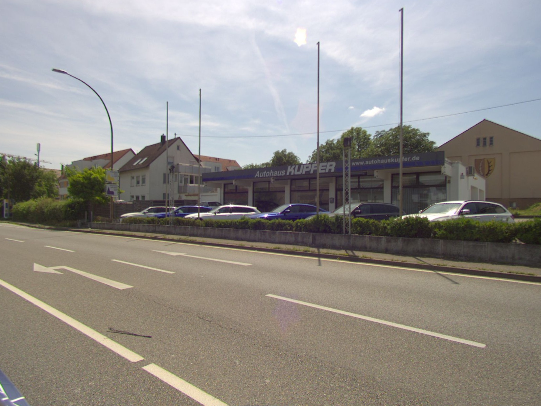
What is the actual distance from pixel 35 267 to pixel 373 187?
77.1 feet

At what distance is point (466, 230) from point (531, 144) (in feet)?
154

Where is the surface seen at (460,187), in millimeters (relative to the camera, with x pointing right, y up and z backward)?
(10858, 880, -19810)

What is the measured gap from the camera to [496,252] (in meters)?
8.11

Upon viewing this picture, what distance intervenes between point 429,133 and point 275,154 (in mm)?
24113

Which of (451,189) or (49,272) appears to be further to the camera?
(451,189)

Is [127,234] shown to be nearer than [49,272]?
No

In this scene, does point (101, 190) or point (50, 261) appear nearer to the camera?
point (50, 261)

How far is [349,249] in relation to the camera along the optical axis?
10.6 metres

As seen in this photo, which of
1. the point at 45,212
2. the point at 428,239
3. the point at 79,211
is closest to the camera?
the point at 428,239

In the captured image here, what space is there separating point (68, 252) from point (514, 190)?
5208cm

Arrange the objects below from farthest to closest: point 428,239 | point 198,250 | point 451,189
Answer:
point 451,189
point 198,250
point 428,239

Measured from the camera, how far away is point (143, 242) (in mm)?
14661

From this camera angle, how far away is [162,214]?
2163 cm

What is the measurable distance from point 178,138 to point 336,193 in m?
32.5

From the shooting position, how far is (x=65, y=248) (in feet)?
41.7

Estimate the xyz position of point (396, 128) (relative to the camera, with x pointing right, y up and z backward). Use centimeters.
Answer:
(1647, 956, -4504)

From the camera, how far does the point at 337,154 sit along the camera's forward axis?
4874 centimetres

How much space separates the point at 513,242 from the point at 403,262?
261 centimetres

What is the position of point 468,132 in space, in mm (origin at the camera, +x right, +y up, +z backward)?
(27781, 9640, -48595)

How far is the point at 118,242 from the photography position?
15.2 meters

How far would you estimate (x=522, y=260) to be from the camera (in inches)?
305

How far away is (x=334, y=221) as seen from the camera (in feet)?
36.4
